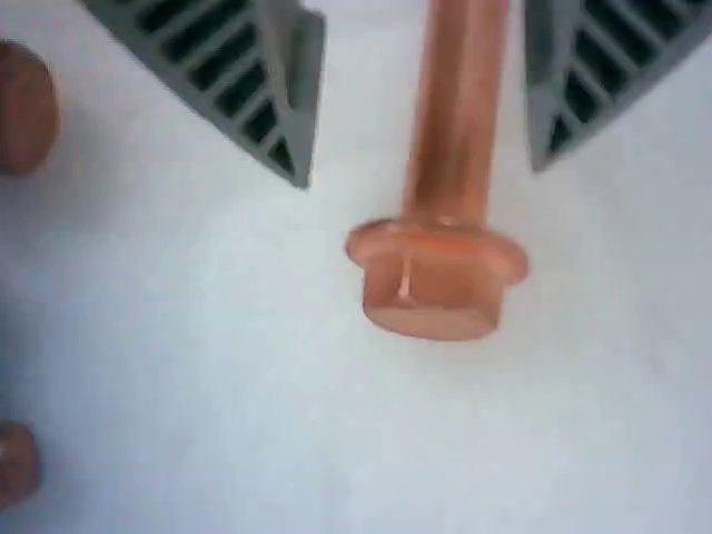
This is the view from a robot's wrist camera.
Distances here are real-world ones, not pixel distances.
The distance of the spot at pixel 604,240 from the spot at pixel 535,417 is about two inches.
The spot at pixel 406,441 sits six inches from the camera.
The camera sees the spot at pixel 278,308 at a depth of six inches.
In this image, the depth of the spot at pixel 260,365 is roughly six inches.
As far as I can tell, the spot at pixel 666,187 is five inches from the camera.
